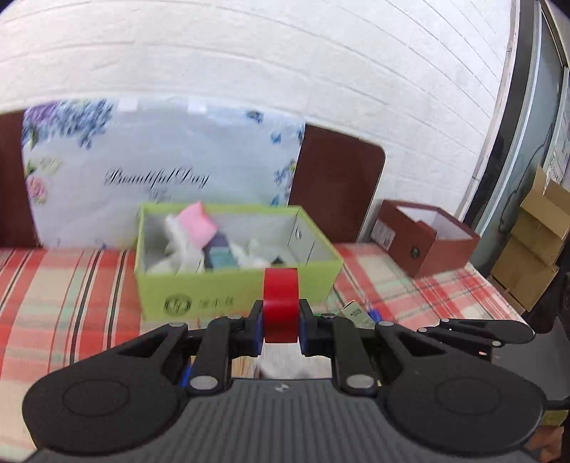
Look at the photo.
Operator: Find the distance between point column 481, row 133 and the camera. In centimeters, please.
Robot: 64.1 cm
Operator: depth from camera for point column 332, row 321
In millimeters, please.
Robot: 102 mm
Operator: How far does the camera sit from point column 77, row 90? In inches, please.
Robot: 10.4 in
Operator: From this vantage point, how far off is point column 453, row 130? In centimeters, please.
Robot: 59.0 cm
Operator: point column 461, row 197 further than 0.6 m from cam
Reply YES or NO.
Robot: YES
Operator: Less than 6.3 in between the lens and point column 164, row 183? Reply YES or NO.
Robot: NO
